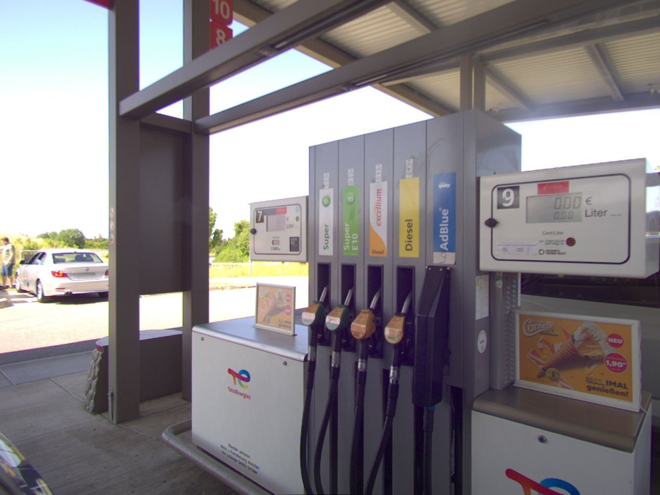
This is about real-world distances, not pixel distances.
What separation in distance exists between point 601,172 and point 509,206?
11.5 inches

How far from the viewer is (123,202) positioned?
350cm

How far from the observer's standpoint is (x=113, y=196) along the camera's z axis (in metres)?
3.53

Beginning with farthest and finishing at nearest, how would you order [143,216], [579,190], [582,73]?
[143,216], [582,73], [579,190]

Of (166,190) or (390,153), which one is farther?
(166,190)

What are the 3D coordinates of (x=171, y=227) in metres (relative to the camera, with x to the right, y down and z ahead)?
(-1.55, -0.19, 4.02)

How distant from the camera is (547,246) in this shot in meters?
1.26

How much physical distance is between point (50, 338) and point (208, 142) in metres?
5.17

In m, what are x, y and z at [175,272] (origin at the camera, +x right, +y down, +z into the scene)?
(-1.53, 0.25, 4.07)

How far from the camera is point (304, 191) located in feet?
6.90

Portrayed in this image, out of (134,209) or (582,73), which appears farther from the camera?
(134,209)

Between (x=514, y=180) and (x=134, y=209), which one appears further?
(x=134, y=209)

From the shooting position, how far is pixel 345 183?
6.71 feet

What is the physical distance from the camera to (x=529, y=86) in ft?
4.74

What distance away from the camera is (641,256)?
1254 mm

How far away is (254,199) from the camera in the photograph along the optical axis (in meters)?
2.49

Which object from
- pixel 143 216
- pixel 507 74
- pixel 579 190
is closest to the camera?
pixel 579 190

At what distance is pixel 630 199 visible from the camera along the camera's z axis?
3.72 ft

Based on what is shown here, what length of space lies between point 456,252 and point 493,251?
137 millimetres

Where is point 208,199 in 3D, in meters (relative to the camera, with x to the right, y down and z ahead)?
(-1.21, -0.46, 4.12)

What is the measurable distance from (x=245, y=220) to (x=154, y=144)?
6.82ft

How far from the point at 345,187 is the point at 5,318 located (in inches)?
407

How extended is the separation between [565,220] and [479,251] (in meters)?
0.30
